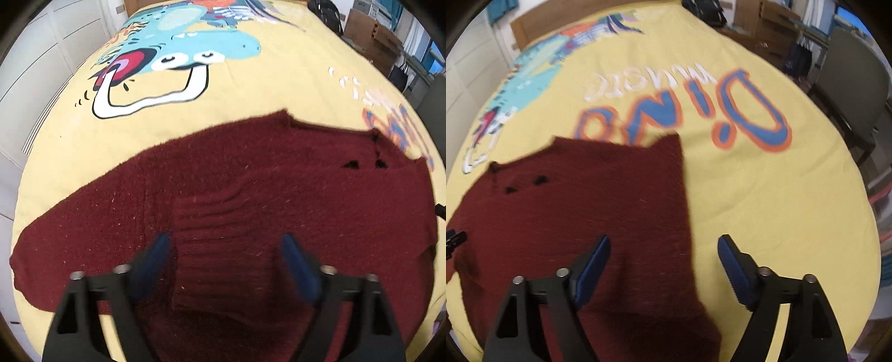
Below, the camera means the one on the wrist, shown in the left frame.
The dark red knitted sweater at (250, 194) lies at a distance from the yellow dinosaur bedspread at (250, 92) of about 16.9 centimeters.
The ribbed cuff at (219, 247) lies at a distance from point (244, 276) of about 3.4 centimeters.
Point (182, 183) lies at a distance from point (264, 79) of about 22.9 centimeters.
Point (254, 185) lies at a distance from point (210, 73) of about 22.5 centimeters.
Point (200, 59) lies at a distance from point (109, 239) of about 35.7 centimeters.
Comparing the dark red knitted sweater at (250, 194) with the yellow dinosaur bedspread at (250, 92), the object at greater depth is the yellow dinosaur bedspread.
